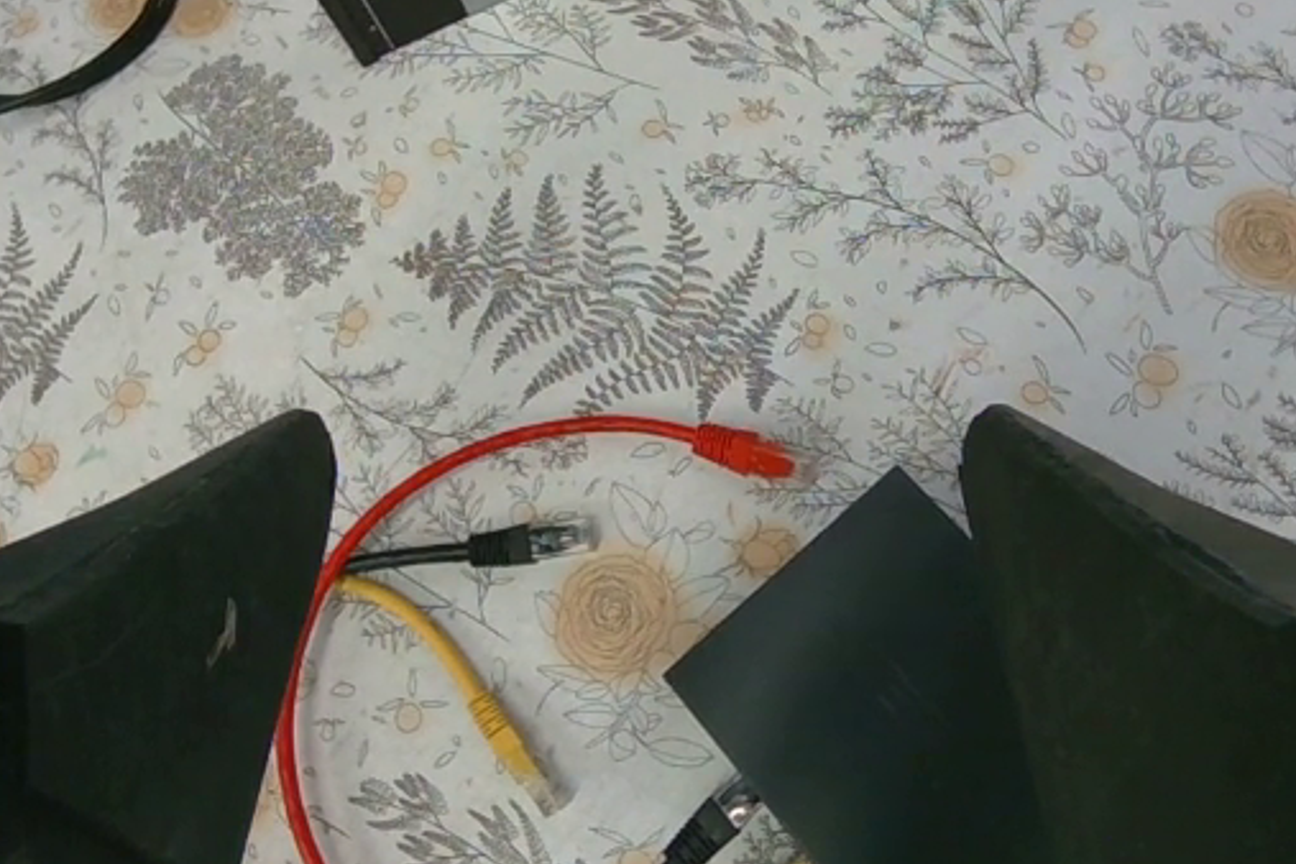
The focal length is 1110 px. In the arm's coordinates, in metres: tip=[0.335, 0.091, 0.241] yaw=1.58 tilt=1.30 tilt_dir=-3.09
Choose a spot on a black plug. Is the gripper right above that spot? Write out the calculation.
Black plug: pixel (714, 837)
Spot straight below the gripper: (757, 635)
Error right in the image ≈ -0.016 m
Error up in the image ≈ -0.057 m
Image right, in the arm's axes = (cos(yaw), sin(yaw)) = (cos(1.58), sin(1.58)) = (-0.009, 1.000)
Image up, in the arm's axes = (-sin(yaw), cos(yaw)) = (-1.000, -0.009)
Move = error right · image right + error up · image up = -0.016 · (-0.009, 1.000) + (-0.057) · (-1.000, -0.009) = (0.057, -0.015) m
New position = tip + move = (0.335, 0.091) + (0.057, -0.015) = (0.392, 0.076) m
Length of the move = √(0.057² + (-0.015)²) = 0.059 m
Lined up (within 0.02 m)? 0.059 ≥ 0.02, so no
